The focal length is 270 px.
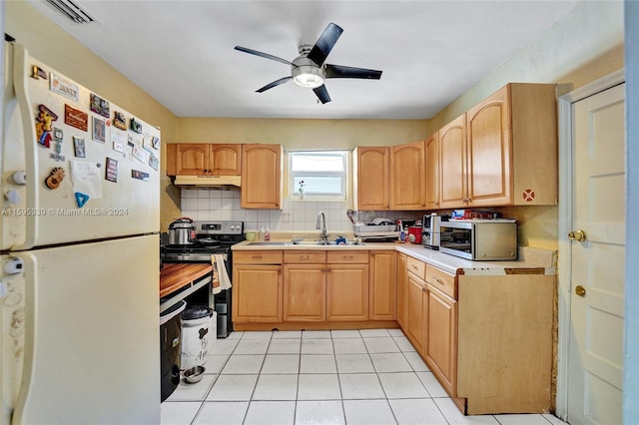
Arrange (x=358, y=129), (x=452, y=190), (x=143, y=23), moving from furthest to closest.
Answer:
1. (x=358, y=129)
2. (x=452, y=190)
3. (x=143, y=23)

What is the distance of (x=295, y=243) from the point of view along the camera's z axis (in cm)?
308

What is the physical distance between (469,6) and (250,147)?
2.39 meters

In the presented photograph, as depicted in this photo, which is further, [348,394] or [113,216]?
[348,394]

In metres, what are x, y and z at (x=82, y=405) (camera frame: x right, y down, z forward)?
(-0.84, 0.68, 0.95)

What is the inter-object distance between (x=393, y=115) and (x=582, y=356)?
2787mm

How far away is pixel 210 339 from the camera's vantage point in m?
2.38

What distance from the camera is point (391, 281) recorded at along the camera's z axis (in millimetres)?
2842

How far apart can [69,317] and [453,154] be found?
8.69 feet

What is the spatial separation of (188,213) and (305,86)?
7.64ft

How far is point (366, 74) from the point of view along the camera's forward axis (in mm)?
1877

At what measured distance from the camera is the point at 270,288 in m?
2.81

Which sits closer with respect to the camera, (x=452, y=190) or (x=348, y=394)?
(x=348, y=394)

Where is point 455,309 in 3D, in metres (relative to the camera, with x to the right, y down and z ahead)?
(0.86, 0.62, 1.70)

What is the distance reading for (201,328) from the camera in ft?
6.94

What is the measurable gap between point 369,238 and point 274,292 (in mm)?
1283

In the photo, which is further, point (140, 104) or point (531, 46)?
point (140, 104)

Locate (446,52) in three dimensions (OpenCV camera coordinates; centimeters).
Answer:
(98, -123, 206)

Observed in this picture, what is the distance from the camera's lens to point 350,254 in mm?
2855

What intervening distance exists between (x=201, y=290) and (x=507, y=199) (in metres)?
2.68

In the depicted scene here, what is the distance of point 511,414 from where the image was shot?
168 centimetres

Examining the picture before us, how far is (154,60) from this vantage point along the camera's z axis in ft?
7.18

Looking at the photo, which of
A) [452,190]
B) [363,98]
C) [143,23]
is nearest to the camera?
[143,23]
